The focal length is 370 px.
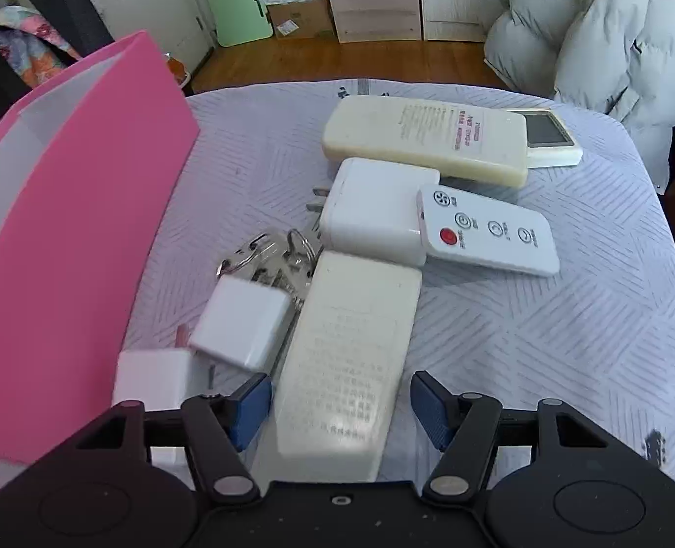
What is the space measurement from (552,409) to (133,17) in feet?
6.767

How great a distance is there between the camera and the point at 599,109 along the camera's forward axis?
0.506 meters

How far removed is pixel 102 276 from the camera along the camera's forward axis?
0.182m

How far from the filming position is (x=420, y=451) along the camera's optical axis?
0.485 ft

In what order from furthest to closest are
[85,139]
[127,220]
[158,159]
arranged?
[158,159] → [127,220] → [85,139]

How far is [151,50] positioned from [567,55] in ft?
2.130

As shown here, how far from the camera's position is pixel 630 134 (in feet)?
1.751

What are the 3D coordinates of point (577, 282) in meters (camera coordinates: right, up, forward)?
(0.133, -0.003, 0.173)

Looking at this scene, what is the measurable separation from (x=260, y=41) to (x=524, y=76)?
5.933 ft

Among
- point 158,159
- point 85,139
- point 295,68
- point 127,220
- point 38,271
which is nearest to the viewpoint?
point 38,271

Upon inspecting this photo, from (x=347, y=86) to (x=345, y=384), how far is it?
0.249m

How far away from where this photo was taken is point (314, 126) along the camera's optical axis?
26.5 cm

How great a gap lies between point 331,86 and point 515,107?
0.155 m

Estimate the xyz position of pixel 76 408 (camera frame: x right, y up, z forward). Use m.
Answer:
(-0.141, -0.069, 0.151)

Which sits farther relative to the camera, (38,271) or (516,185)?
(516,185)

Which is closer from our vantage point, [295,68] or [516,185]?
[516,185]

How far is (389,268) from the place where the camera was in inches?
6.89

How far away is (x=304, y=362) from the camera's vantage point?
15.9 cm

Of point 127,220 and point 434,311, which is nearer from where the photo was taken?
point 434,311

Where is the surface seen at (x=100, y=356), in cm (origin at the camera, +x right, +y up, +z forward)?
(-13.7, -4.5, 17.6)

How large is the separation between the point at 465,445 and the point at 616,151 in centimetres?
28.0

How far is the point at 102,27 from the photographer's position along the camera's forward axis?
0.606 m

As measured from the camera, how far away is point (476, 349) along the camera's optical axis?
0.545 feet
